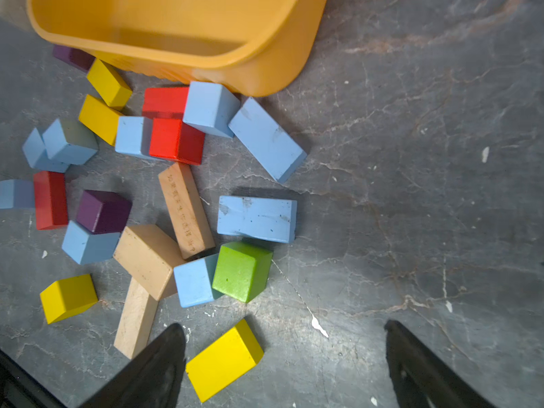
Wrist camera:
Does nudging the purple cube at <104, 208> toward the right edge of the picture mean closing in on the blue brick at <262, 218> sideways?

yes

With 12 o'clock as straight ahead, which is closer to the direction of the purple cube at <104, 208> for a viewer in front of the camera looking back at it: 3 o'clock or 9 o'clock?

3 o'clock

